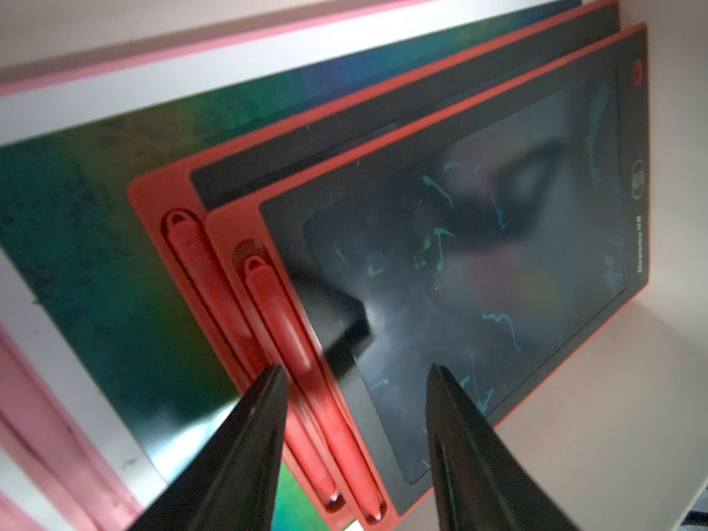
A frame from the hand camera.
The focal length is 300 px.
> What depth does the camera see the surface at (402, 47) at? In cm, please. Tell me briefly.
Measured from the camera, the surface at (402, 47) is 10.3 centimeters away.
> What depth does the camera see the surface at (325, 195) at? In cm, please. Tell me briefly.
Measured from the camera, the surface at (325, 195) is 9.6 centimeters away.
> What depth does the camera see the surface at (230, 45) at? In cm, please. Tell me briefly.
Measured from the camera, the surface at (230, 45) is 8.5 centimeters away.
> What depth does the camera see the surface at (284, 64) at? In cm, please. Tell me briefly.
Measured from the camera, the surface at (284, 64) is 9.0 centimeters away.
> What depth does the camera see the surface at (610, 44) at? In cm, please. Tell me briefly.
Measured from the camera, the surface at (610, 44) is 13.6 centimeters away.
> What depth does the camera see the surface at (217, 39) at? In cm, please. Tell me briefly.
Measured from the camera, the surface at (217, 39) is 8.4 centimeters away.
